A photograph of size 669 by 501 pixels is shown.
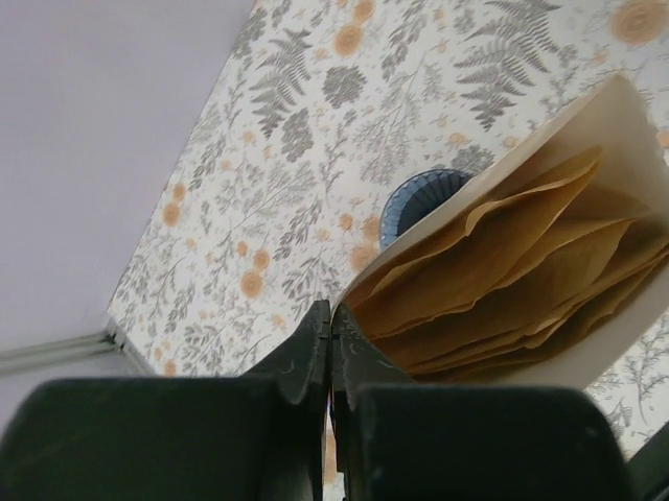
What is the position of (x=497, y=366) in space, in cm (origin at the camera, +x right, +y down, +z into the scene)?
(5.6, 3.9, 14.1)

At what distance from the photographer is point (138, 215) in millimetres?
676

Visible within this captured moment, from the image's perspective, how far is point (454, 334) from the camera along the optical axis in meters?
0.144

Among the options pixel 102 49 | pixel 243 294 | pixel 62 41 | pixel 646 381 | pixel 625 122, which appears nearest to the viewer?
pixel 625 122

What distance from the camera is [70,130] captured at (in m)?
0.513

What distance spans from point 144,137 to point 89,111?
0.294 ft

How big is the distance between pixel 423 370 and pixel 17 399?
0.708 metres

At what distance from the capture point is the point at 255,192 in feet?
1.950

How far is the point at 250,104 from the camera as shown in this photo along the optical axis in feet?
1.972

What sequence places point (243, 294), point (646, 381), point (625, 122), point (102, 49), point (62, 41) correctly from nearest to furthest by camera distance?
point (625, 122)
point (646, 381)
point (62, 41)
point (102, 49)
point (243, 294)

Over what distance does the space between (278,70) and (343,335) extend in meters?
0.560

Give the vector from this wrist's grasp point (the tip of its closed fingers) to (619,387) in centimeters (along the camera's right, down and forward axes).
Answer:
(27.6, 11.0, 24.0)

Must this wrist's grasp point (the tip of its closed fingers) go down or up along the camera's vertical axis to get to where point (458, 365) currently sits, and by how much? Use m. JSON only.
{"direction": "down", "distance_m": 0.020}

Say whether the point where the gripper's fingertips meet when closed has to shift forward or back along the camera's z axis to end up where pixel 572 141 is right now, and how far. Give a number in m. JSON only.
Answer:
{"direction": "back", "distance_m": 0.022}

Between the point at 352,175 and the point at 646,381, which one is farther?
the point at 352,175

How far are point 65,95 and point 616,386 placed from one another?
2.247 ft

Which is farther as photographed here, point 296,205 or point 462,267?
point 296,205

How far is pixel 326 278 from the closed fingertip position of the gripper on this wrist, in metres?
0.389

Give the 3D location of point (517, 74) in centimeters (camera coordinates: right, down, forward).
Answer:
(19.6, -19.4, 43.5)

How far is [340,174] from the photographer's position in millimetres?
531

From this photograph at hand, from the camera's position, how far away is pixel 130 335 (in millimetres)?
716

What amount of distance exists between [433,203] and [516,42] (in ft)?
0.763

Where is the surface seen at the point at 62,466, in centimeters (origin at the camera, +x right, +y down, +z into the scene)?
(-2.0, 1.5, 2.9)

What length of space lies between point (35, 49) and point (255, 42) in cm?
27.8

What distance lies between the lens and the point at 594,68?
0.403 m

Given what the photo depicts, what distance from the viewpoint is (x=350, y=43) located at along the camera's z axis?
0.527m

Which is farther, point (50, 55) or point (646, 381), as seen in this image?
point (50, 55)
